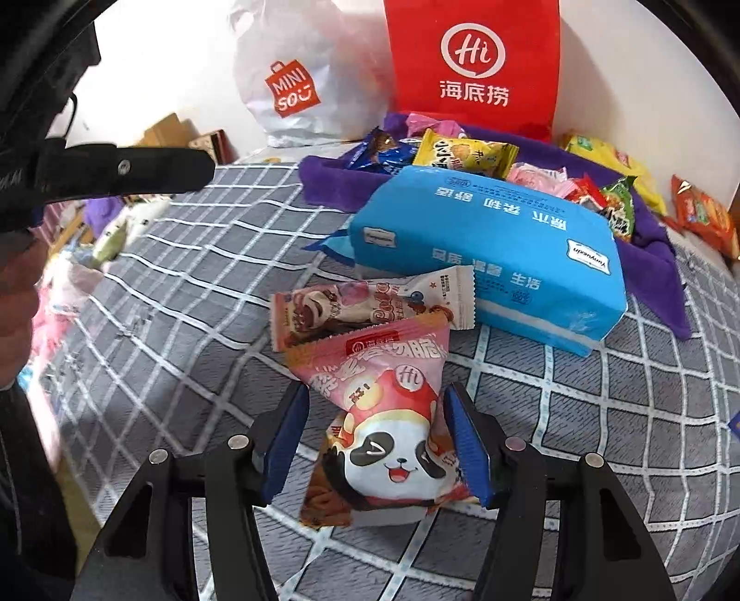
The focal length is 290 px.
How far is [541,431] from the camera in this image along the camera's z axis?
12.0 cm

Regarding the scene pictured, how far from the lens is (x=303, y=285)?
0.198 meters

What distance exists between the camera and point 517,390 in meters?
0.136

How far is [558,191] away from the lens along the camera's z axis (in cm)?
18.9

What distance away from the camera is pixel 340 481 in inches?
3.39

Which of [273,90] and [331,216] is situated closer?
[331,216]

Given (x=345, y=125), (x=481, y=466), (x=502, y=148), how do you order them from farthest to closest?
(x=345, y=125)
(x=502, y=148)
(x=481, y=466)

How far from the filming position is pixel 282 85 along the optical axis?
0.326m

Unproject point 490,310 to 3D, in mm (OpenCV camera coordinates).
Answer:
(63, -2, 148)

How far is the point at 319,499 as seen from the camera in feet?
0.284

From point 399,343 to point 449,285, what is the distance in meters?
0.039

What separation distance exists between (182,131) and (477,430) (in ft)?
3.368

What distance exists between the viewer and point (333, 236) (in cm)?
22.9

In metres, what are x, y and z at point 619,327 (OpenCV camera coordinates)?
(0.173, 0.009, 0.149)

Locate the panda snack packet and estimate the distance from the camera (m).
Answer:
[393, 430], 0.087 m

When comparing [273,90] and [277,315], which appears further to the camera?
[273,90]

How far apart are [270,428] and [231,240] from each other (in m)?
0.229

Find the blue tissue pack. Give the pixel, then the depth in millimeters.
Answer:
(490, 250), 125 millimeters

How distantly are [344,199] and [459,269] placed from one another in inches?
6.15
